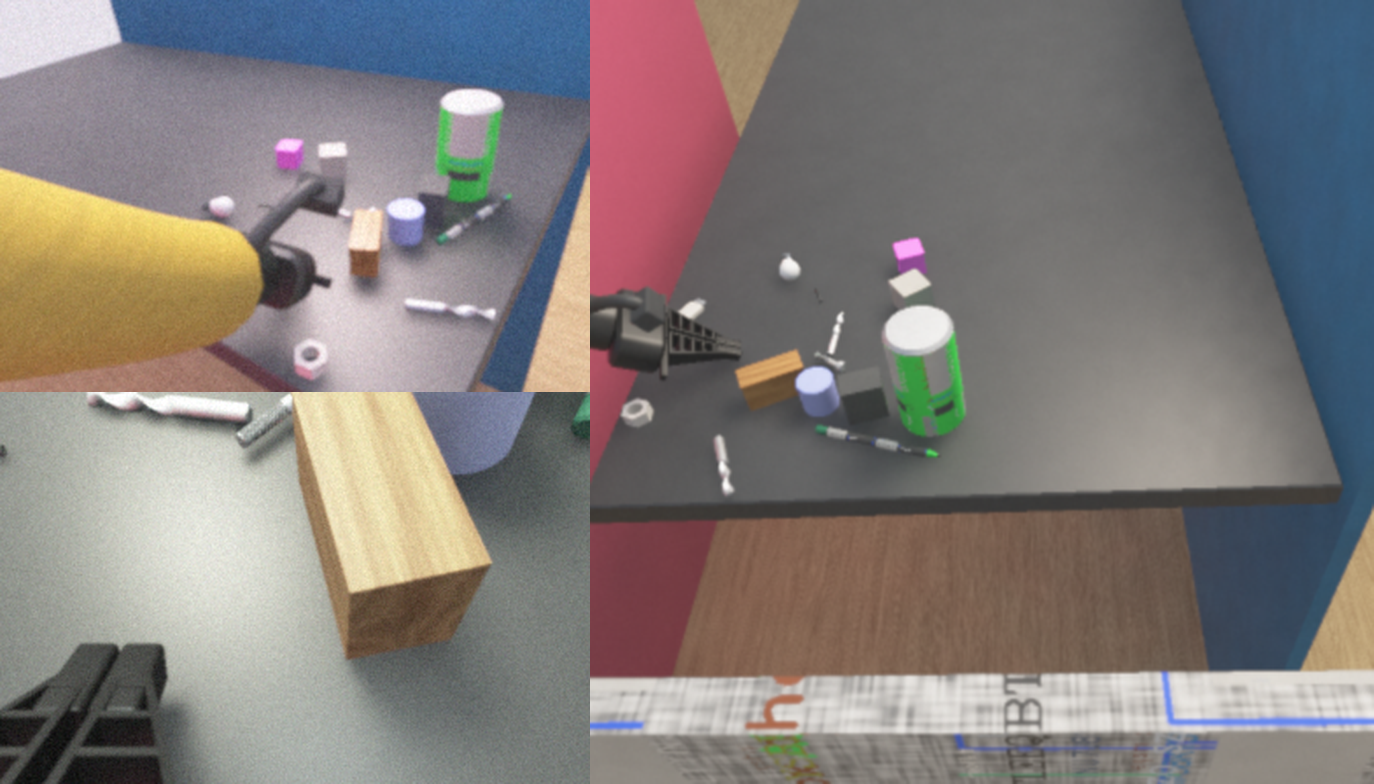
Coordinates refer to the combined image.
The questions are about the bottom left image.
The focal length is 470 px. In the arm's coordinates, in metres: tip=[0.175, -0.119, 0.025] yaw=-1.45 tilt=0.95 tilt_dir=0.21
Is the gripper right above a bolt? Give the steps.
Bolt: pixel (275, 413)
Where the gripper would land if lowered vertically: (139, 677)
Error right in the picture ≈ 0.040 m
Error up in the picture ≈ 0.092 m
Picture right, in the arm's axes = (cos(yaw), sin(yaw)) = (cos(-1.45), sin(-1.45)) = (0.121, -0.993)
Picture up, in the arm's axes = (-sin(yaw), cos(yaw)) = (0.993, 0.121)
Move = error right × picture right + error up × picture up = 0.040 × (0.121, -0.993) + 0.092 × (0.993, 0.121) = (0.096, -0.029) m
Target = tip + move = (0.175, -0.119) + (0.096, -0.029) = (0.271, -0.148) m
Distance to move = √(0.096² + (-0.029)²) = 0.100 m
Lined up (within 0.02 m)? 0.100 ≥ 0.02, so no
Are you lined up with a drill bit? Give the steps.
Drill bit: pixel (177, 407)
Where the gripper would land if lowered vertically: (139, 677)
Error right in the picture ≈ 0.004 m
Error up in the picture ≈ 0.103 m
Picture right, in the arm's axes = (cos(yaw), sin(yaw)) = (cos(-1.45), sin(-1.45)) = (0.121, -0.993)
Picture up, in the arm's axes = (-sin(yaw), cos(yaw)) = (0.993, 0.121)
Move = error right × picture right + error up × picture up = 0.004 × (0.121, -0.993) + 0.103 × (0.993, 0.121) = (0.103, 0.008) m
Target = tip + move = (0.175, -0.119) + (0.103, 0.008) = (0.278, -0.111) m
Distance to move = √(0.103² + 0.008²) = 0.103 m
Lined up (within 0.02 m)? 0.103 ≥ 0.02, so no
